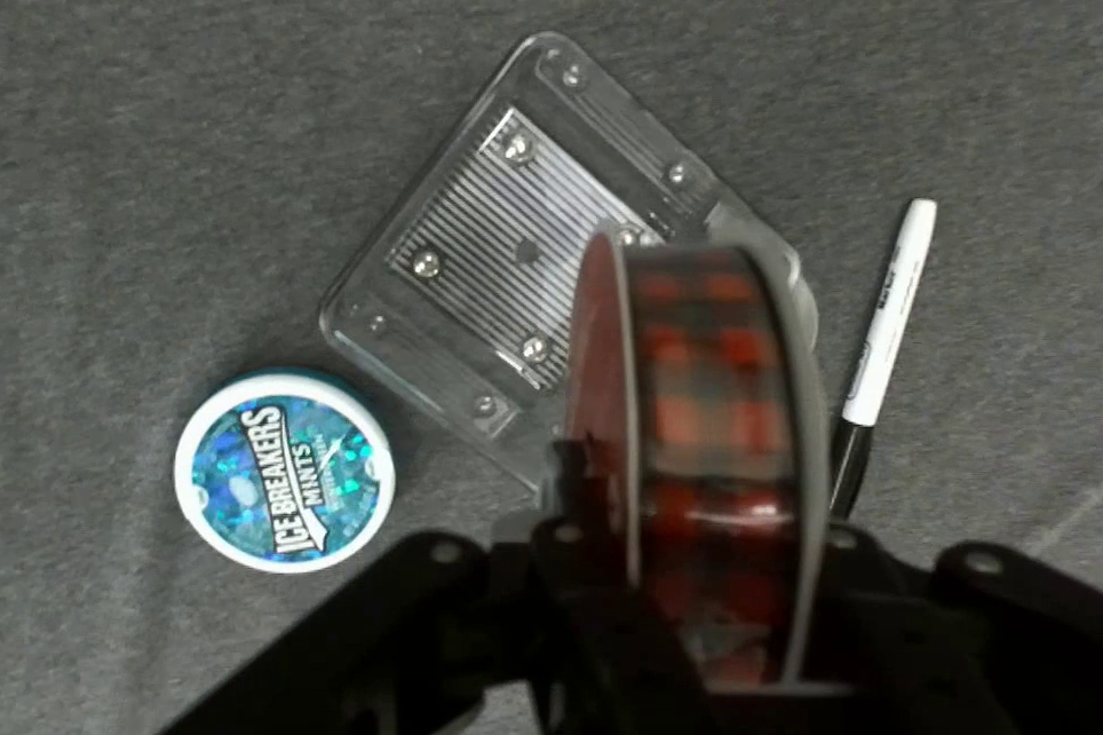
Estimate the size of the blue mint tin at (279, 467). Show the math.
Real size ~ 7.6 cm
Endpoints: (210, 398), (360, 548)
Size in pixels = sqrt((360 - 210)**2 + (548 - 398)**2) = 212 px
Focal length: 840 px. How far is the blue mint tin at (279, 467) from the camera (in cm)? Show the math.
Depth = focal length * real size / size in pixels = 840 * 7.6 / 212 = 30.1 cm
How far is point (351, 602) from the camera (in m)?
0.108
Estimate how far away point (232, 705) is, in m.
0.089
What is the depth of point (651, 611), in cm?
10.0
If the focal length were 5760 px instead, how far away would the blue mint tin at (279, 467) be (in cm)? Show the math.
Depth = focal length * real size / size in pixels = 5760 * 7.6 / 212 = 206.5 cm
